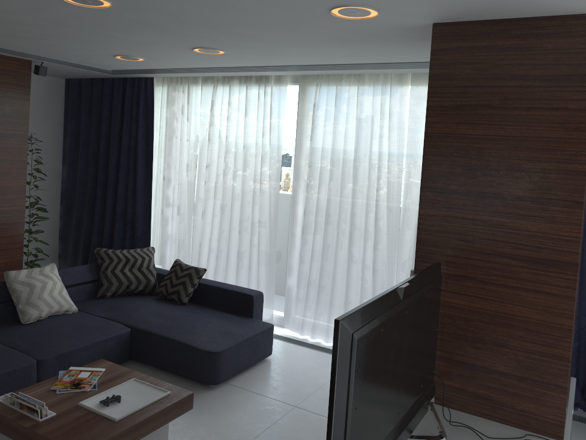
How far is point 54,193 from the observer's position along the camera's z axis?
6.90 meters

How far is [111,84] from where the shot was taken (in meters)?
6.39

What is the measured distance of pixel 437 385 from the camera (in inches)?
116

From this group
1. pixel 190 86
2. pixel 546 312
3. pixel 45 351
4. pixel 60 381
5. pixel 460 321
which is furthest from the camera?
pixel 190 86

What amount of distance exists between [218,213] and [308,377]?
2.17 metres

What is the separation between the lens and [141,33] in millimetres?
3582

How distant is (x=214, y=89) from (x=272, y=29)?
2.59 m

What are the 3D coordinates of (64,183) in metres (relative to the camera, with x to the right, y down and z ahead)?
(-2.97, -0.48, 6.91)

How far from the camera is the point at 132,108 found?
6244mm

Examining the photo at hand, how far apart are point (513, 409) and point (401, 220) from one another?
7.12 feet

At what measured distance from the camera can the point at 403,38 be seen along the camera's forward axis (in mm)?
3194

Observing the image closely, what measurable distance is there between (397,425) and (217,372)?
2.04 meters

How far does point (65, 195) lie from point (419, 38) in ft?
17.6

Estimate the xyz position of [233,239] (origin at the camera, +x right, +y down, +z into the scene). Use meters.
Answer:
(-0.63, 0.21, 5.73)

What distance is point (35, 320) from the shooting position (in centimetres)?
432

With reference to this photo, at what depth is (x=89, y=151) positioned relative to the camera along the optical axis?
6.69m

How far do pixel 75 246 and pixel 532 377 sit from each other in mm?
5817

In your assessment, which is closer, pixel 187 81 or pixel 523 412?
pixel 523 412

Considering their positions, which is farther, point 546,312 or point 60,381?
point 60,381

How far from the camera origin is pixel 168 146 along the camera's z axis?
606 cm

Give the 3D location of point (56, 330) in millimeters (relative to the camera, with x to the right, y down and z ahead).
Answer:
(-1818, 840, 4182)

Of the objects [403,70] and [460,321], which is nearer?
[460,321]

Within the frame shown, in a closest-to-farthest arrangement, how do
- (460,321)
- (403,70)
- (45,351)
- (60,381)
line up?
1. (460,321)
2. (60,381)
3. (45,351)
4. (403,70)
